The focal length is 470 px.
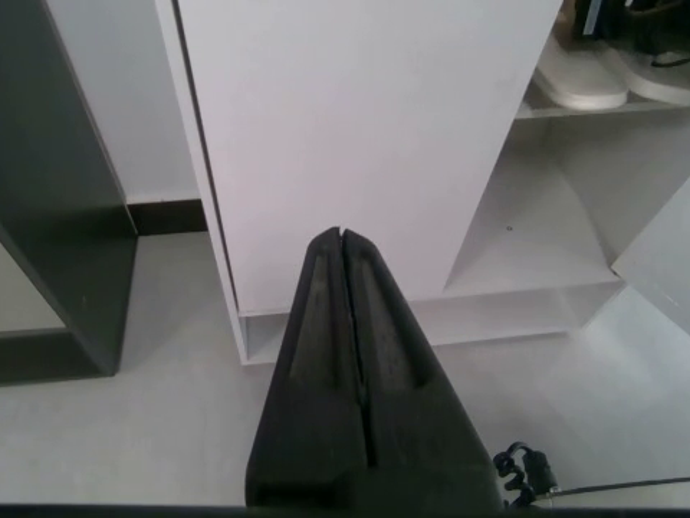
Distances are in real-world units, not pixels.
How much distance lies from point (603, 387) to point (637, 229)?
0.722ft

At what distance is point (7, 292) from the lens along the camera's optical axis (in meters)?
0.408

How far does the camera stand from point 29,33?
415 mm

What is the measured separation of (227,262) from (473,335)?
353 mm

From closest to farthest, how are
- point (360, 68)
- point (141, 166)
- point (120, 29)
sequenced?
1. point (360, 68)
2. point (120, 29)
3. point (141, 166)

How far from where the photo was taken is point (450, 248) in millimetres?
473

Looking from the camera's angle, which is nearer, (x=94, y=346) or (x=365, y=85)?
(x=365, y=85)

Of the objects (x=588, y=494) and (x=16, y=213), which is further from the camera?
(x=588, y=494)

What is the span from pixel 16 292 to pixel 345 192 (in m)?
0.322

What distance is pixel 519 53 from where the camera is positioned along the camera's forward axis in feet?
1.047

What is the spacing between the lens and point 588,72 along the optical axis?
459mm

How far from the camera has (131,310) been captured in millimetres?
624

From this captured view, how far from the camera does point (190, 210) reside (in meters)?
0.684

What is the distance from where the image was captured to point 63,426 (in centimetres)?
52.1

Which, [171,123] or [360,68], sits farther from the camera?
[171,123]

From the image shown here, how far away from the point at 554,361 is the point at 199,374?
46.6 centimetres

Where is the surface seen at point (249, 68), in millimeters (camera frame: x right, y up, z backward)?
(-61, 120, -290)

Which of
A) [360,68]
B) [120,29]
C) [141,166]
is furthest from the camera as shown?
[141,166]

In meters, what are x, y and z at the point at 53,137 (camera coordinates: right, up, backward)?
(-0.295, 0.124, -0.448)

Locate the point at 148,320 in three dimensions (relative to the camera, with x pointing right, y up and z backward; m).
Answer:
(-0.269, -0.084, -0.615)

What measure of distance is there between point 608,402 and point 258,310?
461mm

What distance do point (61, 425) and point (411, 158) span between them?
19.65 inches

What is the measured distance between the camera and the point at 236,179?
1.169 ft
